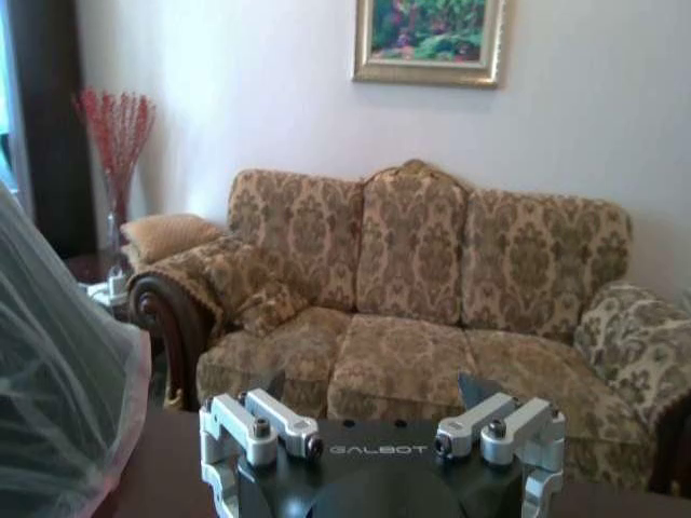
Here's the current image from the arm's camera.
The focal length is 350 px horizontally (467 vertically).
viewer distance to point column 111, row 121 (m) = 2.14
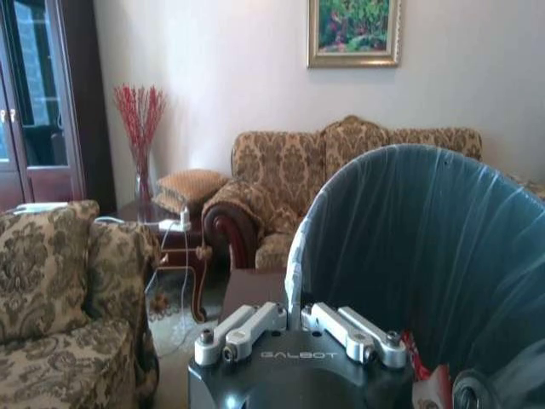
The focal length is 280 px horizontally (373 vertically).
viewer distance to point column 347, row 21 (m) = 2.39
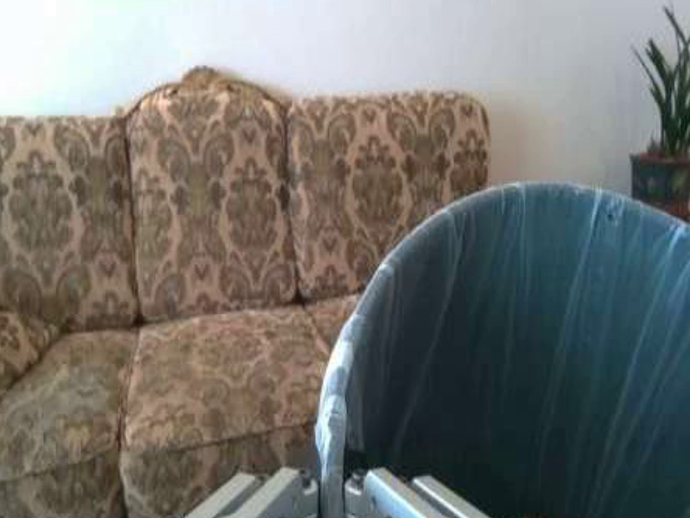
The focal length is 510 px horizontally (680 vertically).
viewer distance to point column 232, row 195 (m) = 1.70
